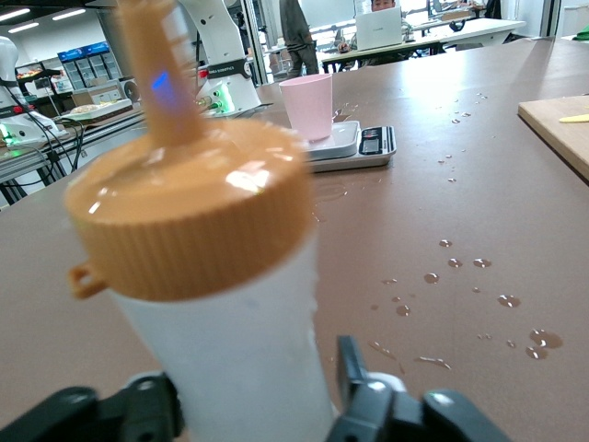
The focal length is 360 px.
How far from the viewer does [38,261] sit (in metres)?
0.422

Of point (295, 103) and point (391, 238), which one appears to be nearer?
point (391, 238)

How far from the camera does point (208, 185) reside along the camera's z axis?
73mm

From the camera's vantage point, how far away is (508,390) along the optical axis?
18.2 cm

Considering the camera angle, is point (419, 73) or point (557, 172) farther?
point (419, 73)

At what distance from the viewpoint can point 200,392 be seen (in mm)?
99

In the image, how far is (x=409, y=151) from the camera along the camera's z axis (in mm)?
522

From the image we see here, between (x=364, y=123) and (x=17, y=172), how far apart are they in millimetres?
1303

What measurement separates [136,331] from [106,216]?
23.9cm

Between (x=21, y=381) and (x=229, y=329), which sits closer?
(x=229, y=329)

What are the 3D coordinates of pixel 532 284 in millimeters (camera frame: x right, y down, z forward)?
(163, 43, 244)

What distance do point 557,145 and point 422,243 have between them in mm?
256

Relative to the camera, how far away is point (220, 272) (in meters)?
0.076

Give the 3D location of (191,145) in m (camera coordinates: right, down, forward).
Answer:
(-0.024, -0.018, 0.083)

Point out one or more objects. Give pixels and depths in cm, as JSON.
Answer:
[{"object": "orange cap", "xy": [189, 208], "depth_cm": 7.1}]

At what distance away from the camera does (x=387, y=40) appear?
259.9 cm

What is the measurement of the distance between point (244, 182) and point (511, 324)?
21.5 centimetres

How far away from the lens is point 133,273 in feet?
0.244
